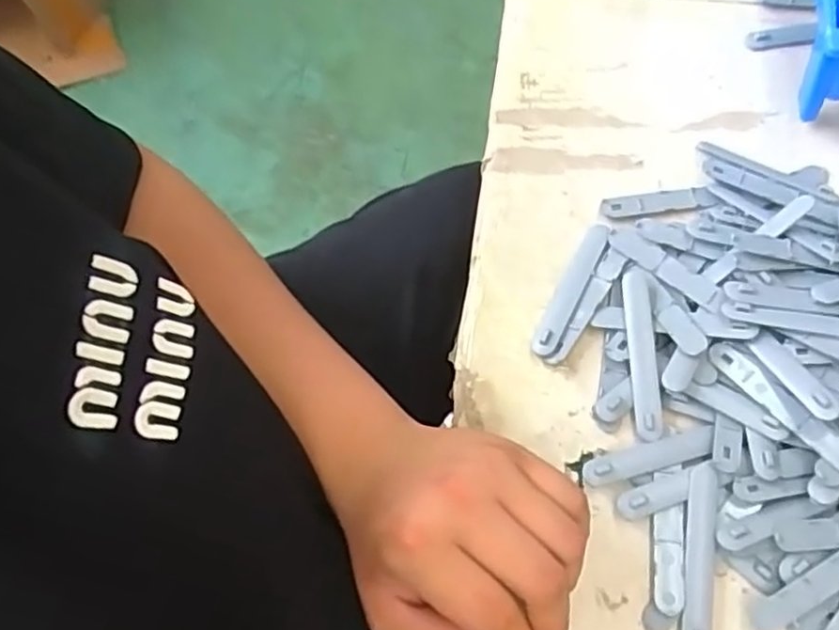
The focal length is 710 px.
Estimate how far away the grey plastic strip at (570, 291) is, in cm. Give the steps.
Endpoints: (603, 224), (537, 356)
Physical span ~ 8.8 cm
Span in pixels = sqrt((603 - 537)**2 + (356 - 224)**2) = 148 px
Distance from the camera = focal length * physical span / span in pixels = 710 * 8.8 / 148 = 42.2 cm
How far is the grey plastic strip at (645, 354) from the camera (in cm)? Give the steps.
Endpoints: (634, 266), (650, 440)
Physical span ~ 9.9 cm
Span in pixels = sqrt((650 - 634)**2 + (440 - 266)**2) = 175 px
Distance from the camera = focal length * physical span / span in pixels = 710 * 9.9 / 175 = 40.2 cm
